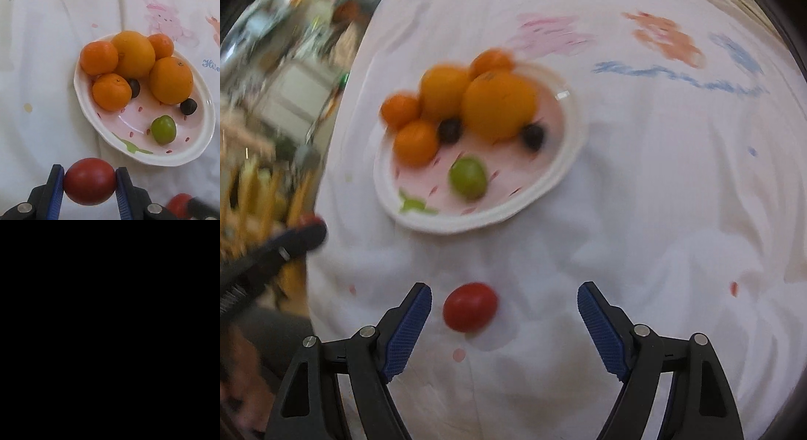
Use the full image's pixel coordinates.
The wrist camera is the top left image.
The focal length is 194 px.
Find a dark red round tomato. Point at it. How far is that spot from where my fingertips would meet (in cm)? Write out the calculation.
Where the fingertips would meet: pixel (88, 173), depth ≈ 13.1 cm
Dark red round tomato: pixel (89, 181), depth ≈ 10.0 cm
Ahead = object depth - fingertip depth = 10.0 - 13.1 = -3.1 cm
Right of the fingertips ≈ 0.1 cm
Down from the fingertips ≈ -0.4 cm
Total distance = sqrt(ahead^2 + right^2 + down^2) = sqrt((-3.1)^2 + 0.1^2 + (-0.4)^2) = 3.1 cm
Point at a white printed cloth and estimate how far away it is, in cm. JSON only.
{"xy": [12, 53], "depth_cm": 19.8}
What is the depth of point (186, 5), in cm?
35.6
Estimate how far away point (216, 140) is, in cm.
23.5
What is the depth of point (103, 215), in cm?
17.5
